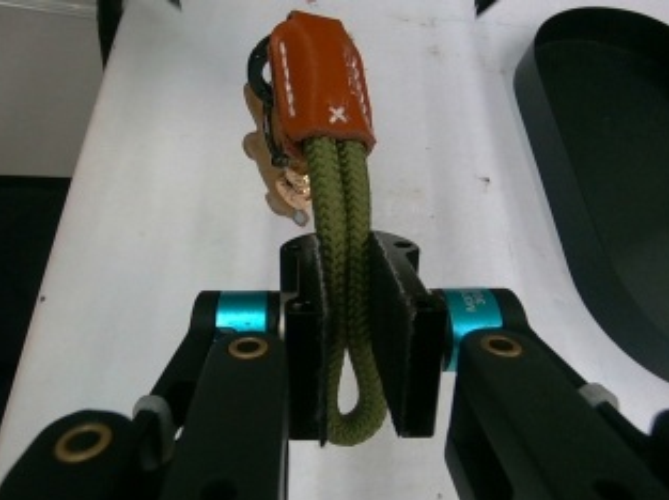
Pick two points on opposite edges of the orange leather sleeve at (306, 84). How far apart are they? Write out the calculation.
Real size ~ 1.7 cm
Opposite edges: (274, 88), (364, 77)
Apparent size = sqrt((364 - 274)**2 + (88 - 77)**2) = 91 px
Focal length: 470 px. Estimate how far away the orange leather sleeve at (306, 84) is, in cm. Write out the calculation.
Distance from the camera = focal length * real size / apparent size = 470 * 1.7 / 91 = 8.8 cm
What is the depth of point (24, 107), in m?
1.145
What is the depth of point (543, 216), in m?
0.296
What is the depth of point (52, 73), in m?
1.209
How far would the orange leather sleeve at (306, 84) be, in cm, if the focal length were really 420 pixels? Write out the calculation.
Distance from the camera = focal length * real size / apparent size = 420 * 1.7 / 91 = 7.8 cm
